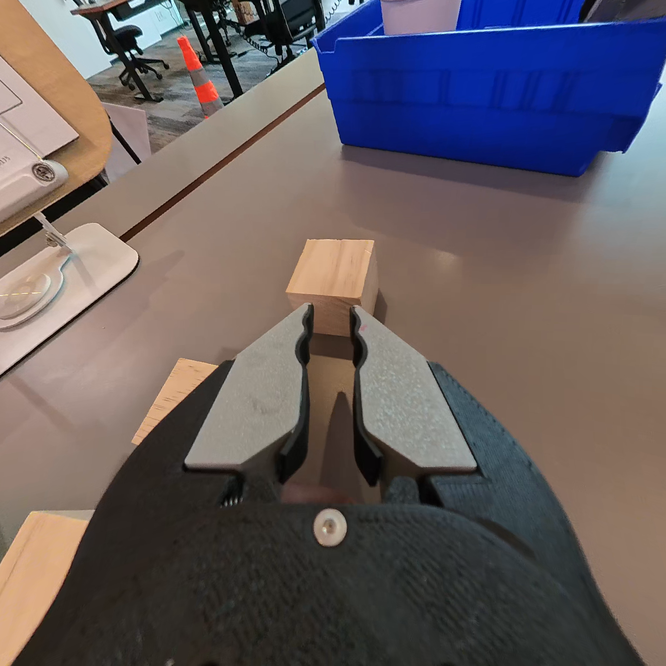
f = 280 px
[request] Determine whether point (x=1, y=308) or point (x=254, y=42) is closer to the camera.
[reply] point (x=1, y=308)
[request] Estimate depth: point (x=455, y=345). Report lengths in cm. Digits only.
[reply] 19.3
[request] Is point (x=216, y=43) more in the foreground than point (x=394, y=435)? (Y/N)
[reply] N.
